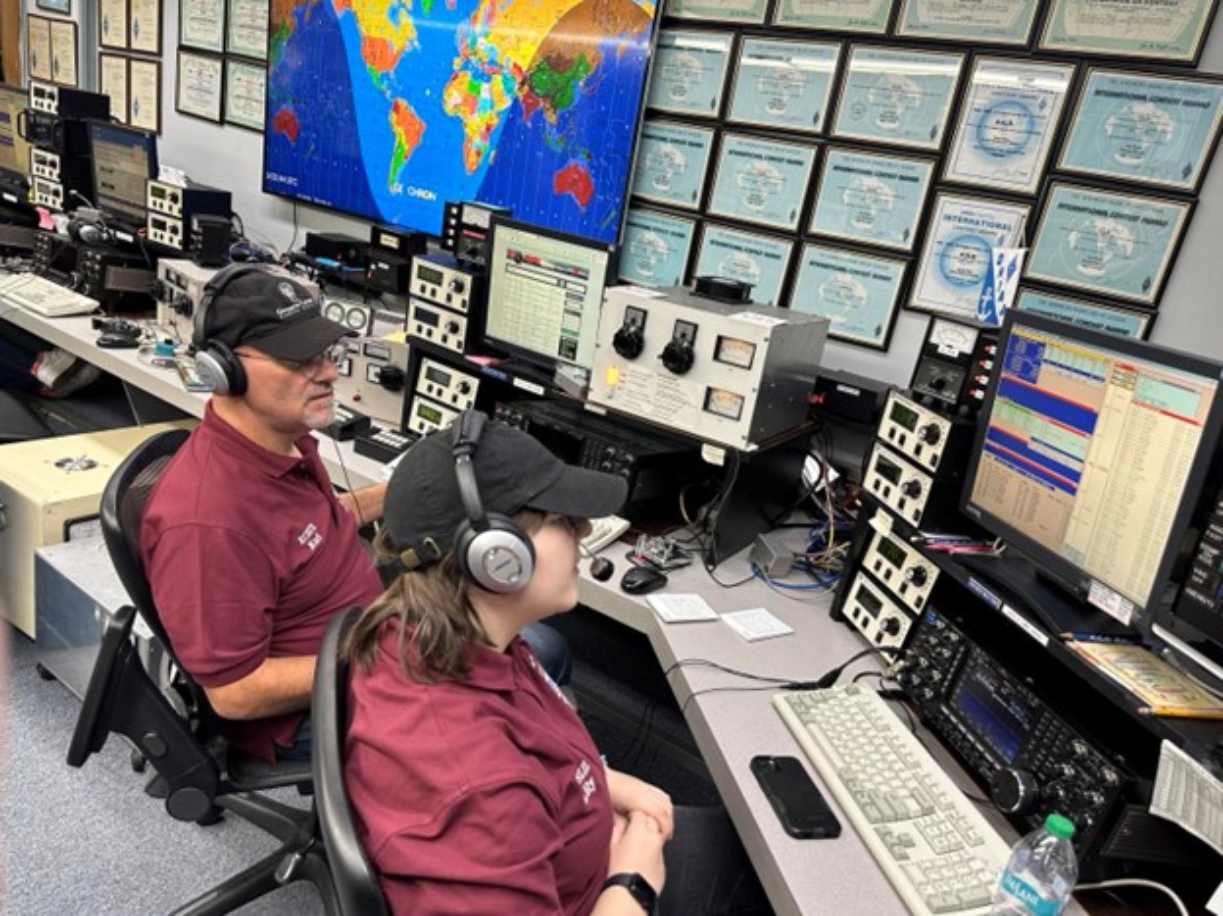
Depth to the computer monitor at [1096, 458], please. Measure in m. 1.36 meters
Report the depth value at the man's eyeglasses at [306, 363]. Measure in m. 1.57 meters
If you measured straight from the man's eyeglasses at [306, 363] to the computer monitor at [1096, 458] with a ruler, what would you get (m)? 1.08 meters
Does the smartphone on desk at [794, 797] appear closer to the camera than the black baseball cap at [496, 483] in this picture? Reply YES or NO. NO
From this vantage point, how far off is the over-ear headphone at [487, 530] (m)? 1.06 meters
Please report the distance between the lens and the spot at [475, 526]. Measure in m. 1.07 meters
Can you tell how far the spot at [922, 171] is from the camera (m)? 2.14 meters
